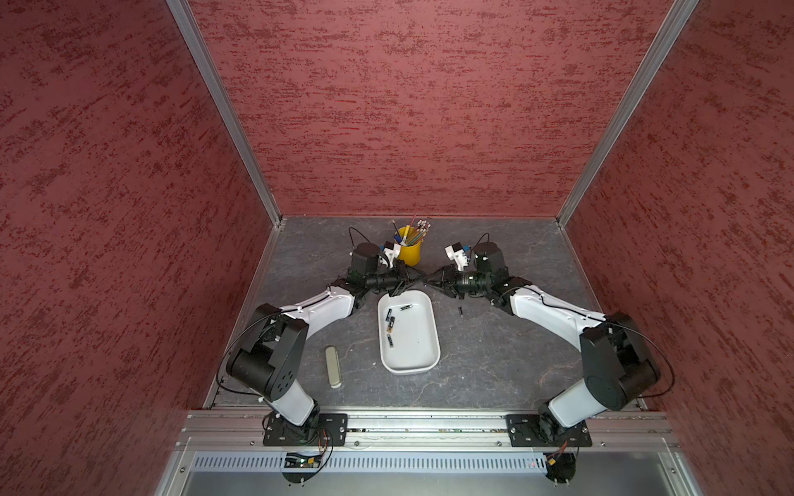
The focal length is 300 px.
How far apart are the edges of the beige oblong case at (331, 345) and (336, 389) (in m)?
0.114
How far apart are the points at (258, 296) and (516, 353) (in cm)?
85.6
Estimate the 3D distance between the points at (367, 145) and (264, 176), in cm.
41.7
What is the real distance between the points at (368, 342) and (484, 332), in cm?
35.7
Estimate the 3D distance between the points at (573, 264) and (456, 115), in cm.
70.5
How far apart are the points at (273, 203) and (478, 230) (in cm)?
82.6
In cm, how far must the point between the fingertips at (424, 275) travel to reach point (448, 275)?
8.8
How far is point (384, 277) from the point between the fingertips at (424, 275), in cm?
13.6
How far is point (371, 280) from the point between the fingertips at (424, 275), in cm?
16.9
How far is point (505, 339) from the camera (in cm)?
91.4
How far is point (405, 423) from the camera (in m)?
0.770
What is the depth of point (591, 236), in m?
1.088
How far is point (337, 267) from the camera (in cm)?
108.5
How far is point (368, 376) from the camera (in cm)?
84.3
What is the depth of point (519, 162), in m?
1.069
